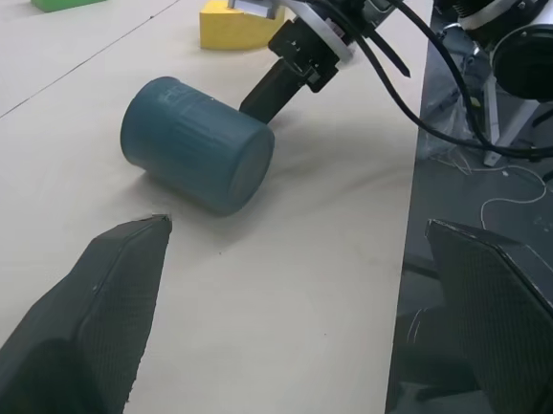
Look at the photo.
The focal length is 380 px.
> How much is the distance from the mug near column 198, row 142 to the point at column 80, row 277, in cm?
20.3
> in the picture how much farther away the mug near column 198, row 142 is than the point at column 80, row 277
Use cm.
19.4
> distance camera the point at column 406, row 215
Use cm.
31.8
> The point at column 451, row 260 or the point at column 338, row 216, farther from camera?
point at column 338, row 216
> Between the point at column 212, row 100 and the point at column 402, row 144, which is further from where the shot was taken?
point at column 402, row 144
> how far away is the point at column 295, row 83 from the camera in this shot
Use cm.
31.2
> What's the distance between the point at column 406, row 215 and the point at column 338, row 216, in cm?
6.0
